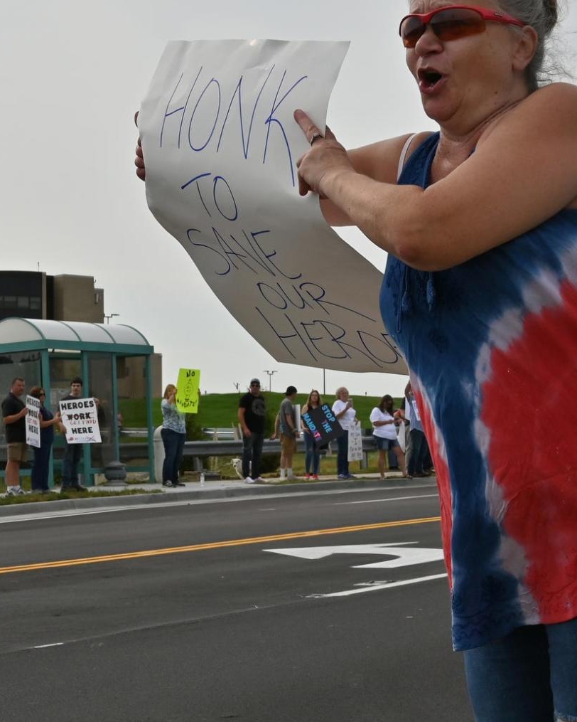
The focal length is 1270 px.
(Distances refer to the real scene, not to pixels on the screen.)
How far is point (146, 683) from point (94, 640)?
3.64ft

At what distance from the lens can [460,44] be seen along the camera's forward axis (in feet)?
6.38

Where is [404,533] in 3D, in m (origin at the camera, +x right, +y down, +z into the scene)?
(1.14, 1.69, 12.47)

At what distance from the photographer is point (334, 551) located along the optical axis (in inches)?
428

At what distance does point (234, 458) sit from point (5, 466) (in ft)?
22.1

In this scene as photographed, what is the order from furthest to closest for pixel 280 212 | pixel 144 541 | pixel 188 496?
pixel 188 496, pixel 144 541, pixel 280 212

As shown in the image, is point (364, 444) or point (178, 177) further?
point (364, 444)

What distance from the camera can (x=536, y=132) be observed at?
1.83 m

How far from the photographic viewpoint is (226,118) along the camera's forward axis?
7.56 feet

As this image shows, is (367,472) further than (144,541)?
Yes

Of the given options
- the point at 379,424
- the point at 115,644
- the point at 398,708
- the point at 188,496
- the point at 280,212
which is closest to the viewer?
the point at 280,212

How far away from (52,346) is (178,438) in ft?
9.07

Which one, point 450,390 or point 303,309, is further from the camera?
point 303,309

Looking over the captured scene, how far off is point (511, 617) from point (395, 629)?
537 cm

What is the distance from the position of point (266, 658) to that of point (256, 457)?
594 inches

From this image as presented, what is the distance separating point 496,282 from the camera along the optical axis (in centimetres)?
185

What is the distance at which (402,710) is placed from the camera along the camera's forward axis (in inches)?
209

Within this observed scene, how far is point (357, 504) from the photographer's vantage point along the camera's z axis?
1650cm

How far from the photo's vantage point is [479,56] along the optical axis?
1948 millimetres

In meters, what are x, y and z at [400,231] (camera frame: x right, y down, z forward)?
(0.16, -0.19, 1.86)

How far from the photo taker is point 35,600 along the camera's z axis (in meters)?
8.38

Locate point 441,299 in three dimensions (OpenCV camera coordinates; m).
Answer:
(0.23, -0.09, 1.91)

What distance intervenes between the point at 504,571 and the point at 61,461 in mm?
20511
